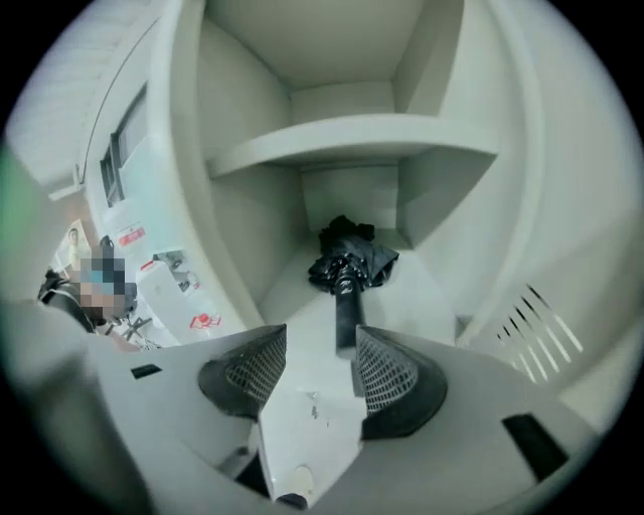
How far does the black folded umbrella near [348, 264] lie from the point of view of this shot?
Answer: around 20.9 cm
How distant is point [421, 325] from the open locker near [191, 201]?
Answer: around 25.8 cm
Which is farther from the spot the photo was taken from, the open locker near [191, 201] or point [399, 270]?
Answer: point [399, 270]
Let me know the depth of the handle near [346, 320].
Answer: around 14.4 cm
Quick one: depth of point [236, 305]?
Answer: around 13.9 cm
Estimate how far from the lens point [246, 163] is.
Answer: around 12.0 cm
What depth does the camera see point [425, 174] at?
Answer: around 23.1 cm
